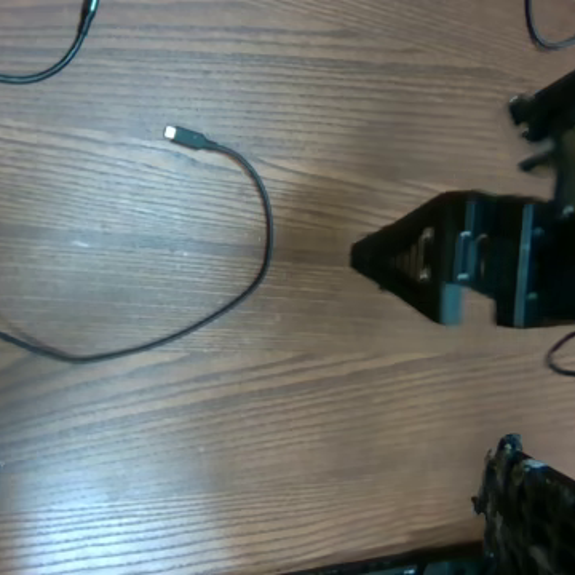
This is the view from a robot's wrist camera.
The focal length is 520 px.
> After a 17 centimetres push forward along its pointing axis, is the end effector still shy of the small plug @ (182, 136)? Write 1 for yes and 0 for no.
1
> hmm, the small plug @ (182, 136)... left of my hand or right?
The small plug @ (182, 136)? left.
